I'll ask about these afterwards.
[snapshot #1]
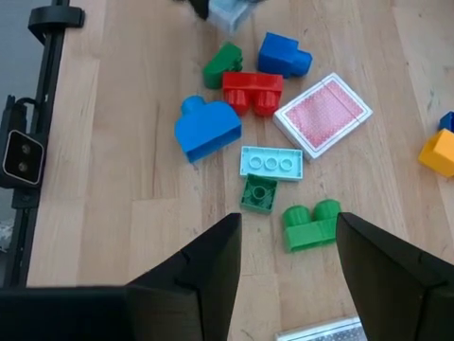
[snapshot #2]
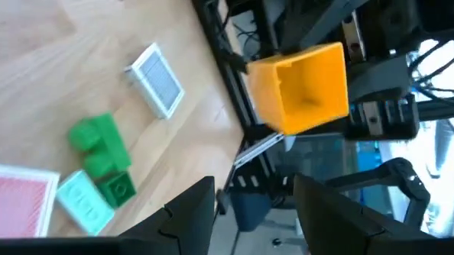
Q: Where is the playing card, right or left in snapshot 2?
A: left
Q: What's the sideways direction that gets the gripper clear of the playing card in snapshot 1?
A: left
